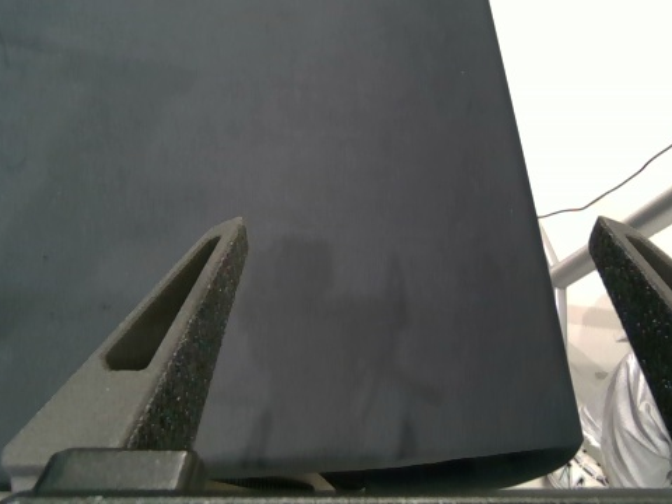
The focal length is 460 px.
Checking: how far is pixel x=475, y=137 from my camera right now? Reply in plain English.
About 45.9 centimetres from the camera.
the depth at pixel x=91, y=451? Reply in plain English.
Roughly 6.4 centimetres.
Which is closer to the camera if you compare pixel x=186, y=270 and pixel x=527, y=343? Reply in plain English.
Pixel x=186, y=270, by the look of it.
